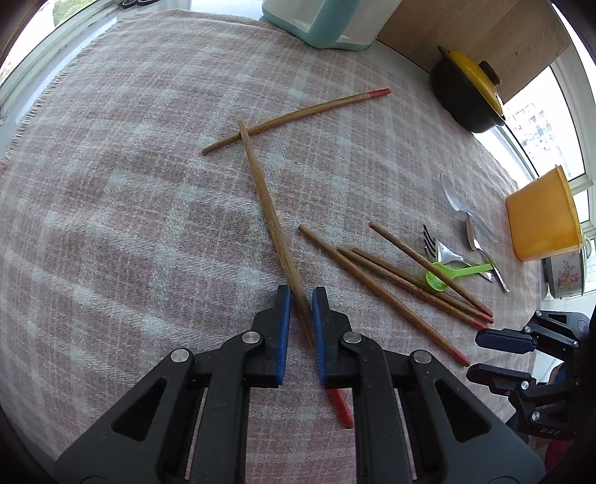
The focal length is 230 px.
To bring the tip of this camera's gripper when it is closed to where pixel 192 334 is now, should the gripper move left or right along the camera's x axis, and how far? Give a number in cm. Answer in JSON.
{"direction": "left", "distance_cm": 5.6}

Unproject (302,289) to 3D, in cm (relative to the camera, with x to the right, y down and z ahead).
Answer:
(0.2, 3.1, 12.9)

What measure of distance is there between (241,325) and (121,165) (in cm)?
12.5

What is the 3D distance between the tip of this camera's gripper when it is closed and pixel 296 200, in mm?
58

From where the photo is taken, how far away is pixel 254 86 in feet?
0.522

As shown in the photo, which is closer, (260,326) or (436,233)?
(260,326)

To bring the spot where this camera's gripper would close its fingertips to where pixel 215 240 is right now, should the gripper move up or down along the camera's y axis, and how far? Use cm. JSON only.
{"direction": "up", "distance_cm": 3.2}

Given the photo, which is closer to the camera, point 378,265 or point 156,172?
point 156,172

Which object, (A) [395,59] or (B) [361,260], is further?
(A) [395,59]

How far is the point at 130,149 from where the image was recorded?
4.48 inches

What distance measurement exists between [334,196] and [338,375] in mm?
117

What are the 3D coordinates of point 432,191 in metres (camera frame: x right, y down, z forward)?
(0.132, -0.044, 0.197)

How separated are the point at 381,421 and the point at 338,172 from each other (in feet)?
0.499

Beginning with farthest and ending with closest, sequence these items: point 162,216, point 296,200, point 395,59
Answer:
1. point 395,59
2. point 296,200
3. point 162,216

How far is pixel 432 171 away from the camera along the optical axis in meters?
0.207

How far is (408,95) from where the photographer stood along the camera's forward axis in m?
0.242

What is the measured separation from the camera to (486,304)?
0.194 m

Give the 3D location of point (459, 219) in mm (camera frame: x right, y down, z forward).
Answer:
(174, -18, 205)

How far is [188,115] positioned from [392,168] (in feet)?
0.556

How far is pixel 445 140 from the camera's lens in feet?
0.792

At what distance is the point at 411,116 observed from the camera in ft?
0.736

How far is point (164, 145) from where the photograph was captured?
0.123 metres

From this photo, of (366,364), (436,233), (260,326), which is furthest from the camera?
(436,233)

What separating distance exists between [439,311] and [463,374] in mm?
93

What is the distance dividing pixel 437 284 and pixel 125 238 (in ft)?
0.714

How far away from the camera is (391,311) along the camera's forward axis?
0.484ft

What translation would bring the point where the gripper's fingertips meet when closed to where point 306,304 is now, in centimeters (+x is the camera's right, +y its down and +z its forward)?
(0.5, 0.4, -0.4)
